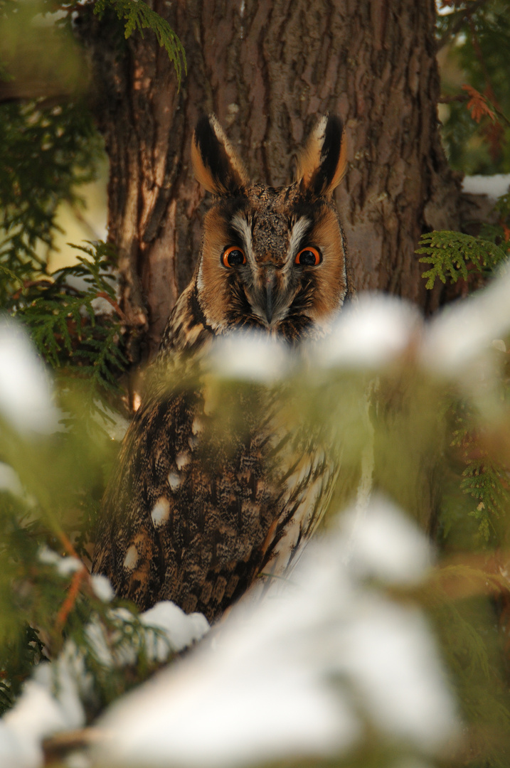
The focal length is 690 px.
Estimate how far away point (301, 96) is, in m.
0.451
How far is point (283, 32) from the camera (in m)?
0.448
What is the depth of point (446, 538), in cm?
46.2
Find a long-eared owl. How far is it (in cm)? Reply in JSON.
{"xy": [173, 438], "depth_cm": 38.8}
